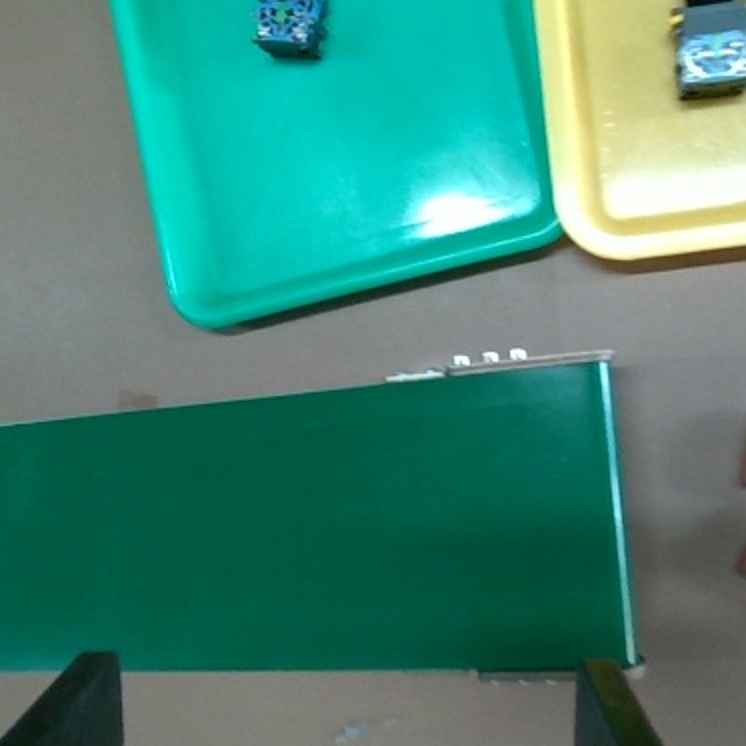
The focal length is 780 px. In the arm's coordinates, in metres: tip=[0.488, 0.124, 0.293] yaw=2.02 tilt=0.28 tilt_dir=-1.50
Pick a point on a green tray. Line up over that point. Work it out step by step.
Green tray: pixel (383, 163)
Going straight down, the gripper lands at: (499, 507)
Offset right in the image ≈ -0.077 m
Offset up in the image ≈ 0.195 m
Image right, in the arm's axes = (cos(yaw), sin(yaw)) = (cos(2.02), sin(2.02)) = (-0.434, 0.901)
Image up, in the arm's axes = (-sin(yaw), cos(yaw)) = (-0.901, -0.434)
Move = offset right × image right + offset up × image up = -0.077 × (-0.434, 0.901) + 0.195 × (-0.901, -0.434) = (-0.142, -0.154) m
New position = tip + move = (0.488, 0.124) + (-0.142, -0.154) = (0.346, -0.030) m
Length of the move = √((-0.142)² + (-0.154)²) = 0.209 m
Lined up before moving (within 0.02 m)? 0.209 ≥ 0.02, so no
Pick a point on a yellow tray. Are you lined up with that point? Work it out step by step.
Yellow tray: pixel (663, 173)
Going straight down, the gripper lands at: (499, 507)
Offset right in the image ≈ 0.083 m
Offset up in the image ≈ 0.177 m
Image right, in the arm's axes = (cos(yaw), sin(yaw)) = (cos(2.02), sin(2.02)) = (-0.434, 0.901)
Image up, in the arm's axes = (-sin(yaw), cos(yaw)) = (-0.901, -0.434)
Move = offset right × image right + offset up × image up = 0.083 × (-0.434, 0.901) + 0.177 × (-0.901, -0.434) = (-0.195, -0.002) m
New position = tip + move = (0.488, 0.124) + (-0.195, -0.002) = (0.293, 0.122) m
Length of the move = √((-0.195)² + (-0.002)²) = 0.195 m
Lined up (within 0.02 m)? 0.195 ≥ 0.02, so no
